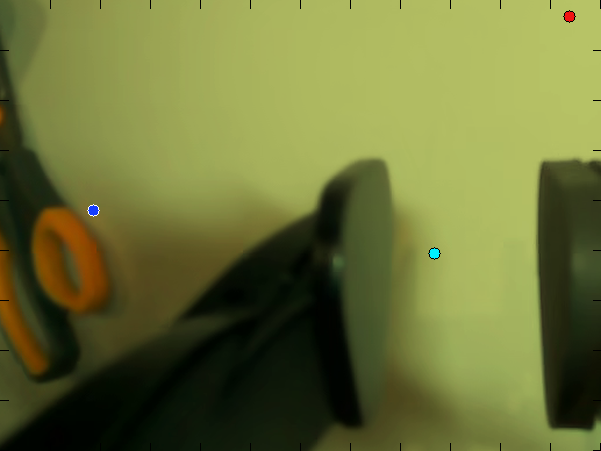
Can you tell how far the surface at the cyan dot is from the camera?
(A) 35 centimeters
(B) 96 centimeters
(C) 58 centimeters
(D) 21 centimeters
D

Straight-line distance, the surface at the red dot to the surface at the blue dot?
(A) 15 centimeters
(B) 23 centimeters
B

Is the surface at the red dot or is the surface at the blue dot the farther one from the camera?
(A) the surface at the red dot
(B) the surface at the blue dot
B

